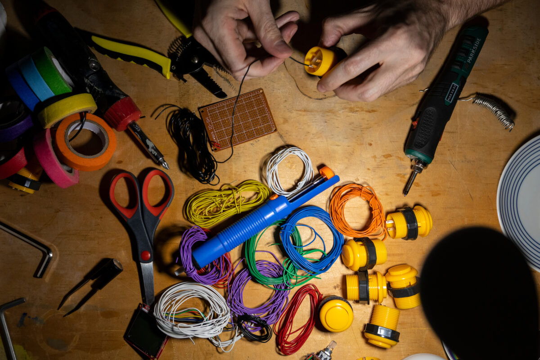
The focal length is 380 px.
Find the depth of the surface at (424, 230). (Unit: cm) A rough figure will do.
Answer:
About 40 centimeters.
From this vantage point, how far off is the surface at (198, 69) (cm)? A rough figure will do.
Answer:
Its depth is about 41 centimeters.
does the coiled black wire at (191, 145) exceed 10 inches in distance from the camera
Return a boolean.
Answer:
True
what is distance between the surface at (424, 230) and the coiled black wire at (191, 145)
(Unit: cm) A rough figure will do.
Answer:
~26 centimeters
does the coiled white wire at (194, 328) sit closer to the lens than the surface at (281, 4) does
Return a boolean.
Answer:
True
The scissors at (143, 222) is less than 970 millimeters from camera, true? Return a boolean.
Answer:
True
